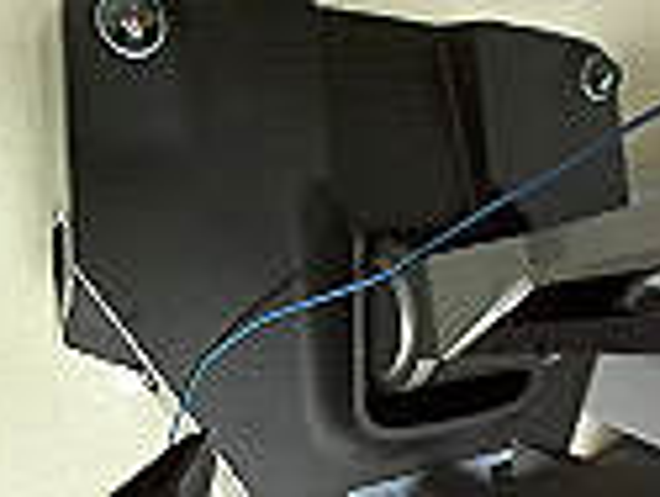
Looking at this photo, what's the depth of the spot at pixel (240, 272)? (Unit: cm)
39.8 cm
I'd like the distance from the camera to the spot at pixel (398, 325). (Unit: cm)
37.7 cm
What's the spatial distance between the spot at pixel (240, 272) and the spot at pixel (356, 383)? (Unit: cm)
13.5 cm
